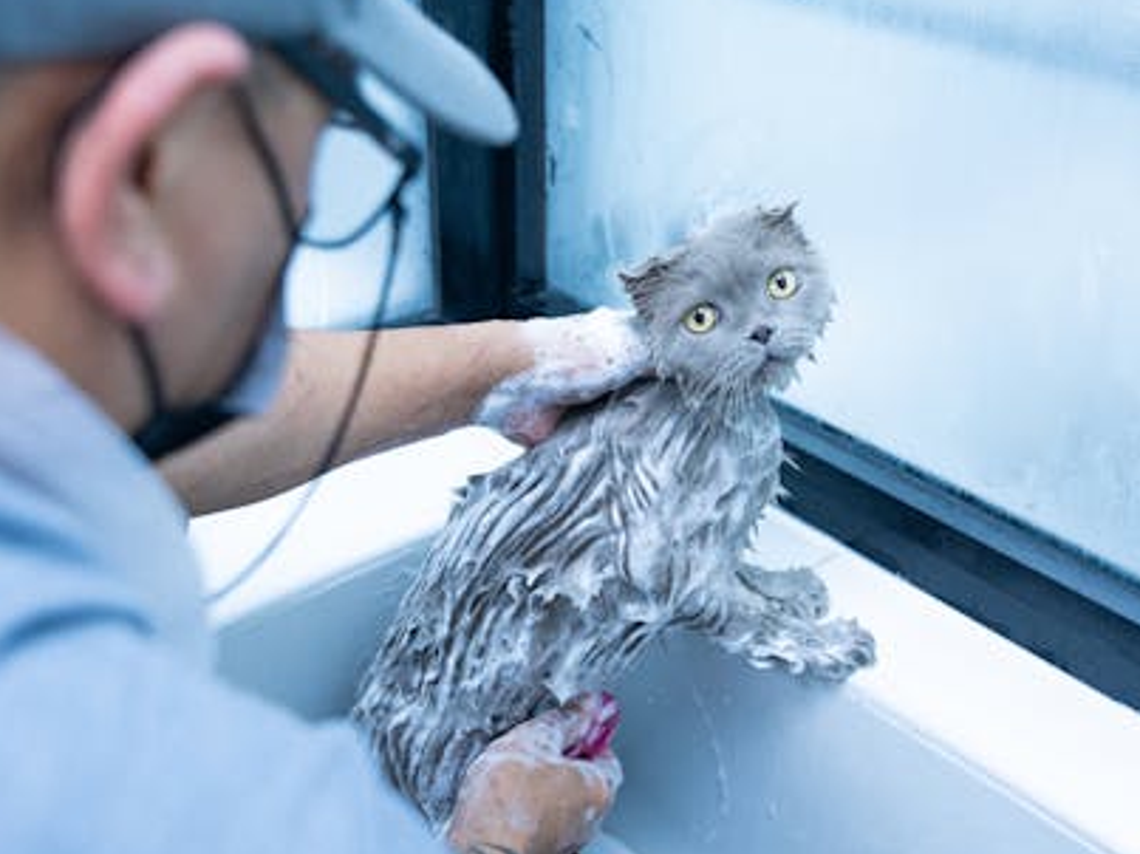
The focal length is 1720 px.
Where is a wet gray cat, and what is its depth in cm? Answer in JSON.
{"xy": [620, 524], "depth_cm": 71.0}
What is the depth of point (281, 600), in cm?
83.1
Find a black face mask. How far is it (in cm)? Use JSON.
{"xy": [224, 402], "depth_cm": 46.8}
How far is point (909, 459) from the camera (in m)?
0.876
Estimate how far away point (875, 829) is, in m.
0.781
